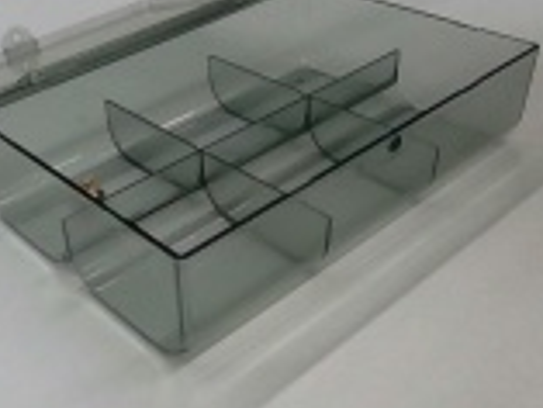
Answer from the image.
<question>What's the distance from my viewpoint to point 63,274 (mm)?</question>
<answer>260 millimeters</answer>
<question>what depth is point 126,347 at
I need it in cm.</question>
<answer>23.1 centimeters</answer>
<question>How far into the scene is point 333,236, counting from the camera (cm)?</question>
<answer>25.6 centimeters</answer>
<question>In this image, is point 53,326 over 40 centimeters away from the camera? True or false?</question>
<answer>false</answer>
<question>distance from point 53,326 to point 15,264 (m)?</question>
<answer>0.039 meters</answer>
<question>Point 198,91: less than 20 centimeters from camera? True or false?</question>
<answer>false</answer>
